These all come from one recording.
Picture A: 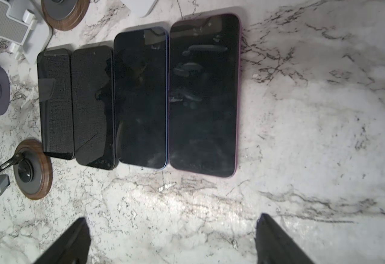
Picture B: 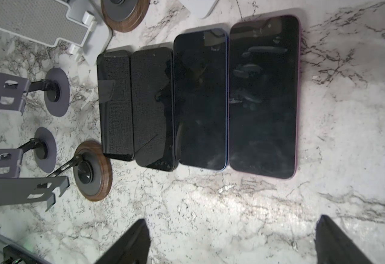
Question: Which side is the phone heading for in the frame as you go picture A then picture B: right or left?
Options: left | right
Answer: right

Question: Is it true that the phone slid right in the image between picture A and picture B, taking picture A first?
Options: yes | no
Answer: yes

